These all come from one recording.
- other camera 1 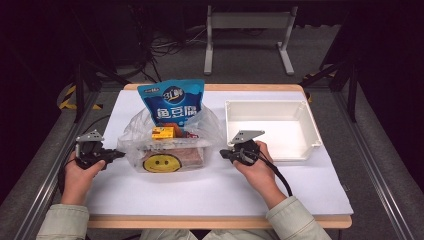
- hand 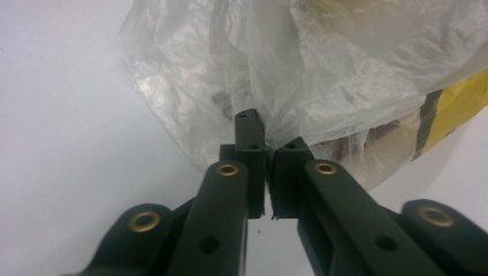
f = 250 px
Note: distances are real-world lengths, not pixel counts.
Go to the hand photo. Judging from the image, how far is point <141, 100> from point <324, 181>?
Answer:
about 12.8 centimeters
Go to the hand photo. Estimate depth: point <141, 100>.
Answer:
about 15.7 centimeters
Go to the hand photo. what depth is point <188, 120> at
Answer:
about 15.7 centimeters
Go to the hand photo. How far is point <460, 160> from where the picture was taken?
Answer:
about 19.0 centimeters
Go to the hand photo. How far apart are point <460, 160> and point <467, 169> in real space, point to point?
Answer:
about 0.8 centimeters
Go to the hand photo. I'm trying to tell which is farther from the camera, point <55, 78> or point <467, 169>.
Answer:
point <467, 169>
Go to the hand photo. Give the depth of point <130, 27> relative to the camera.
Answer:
about 16.8 centimeters
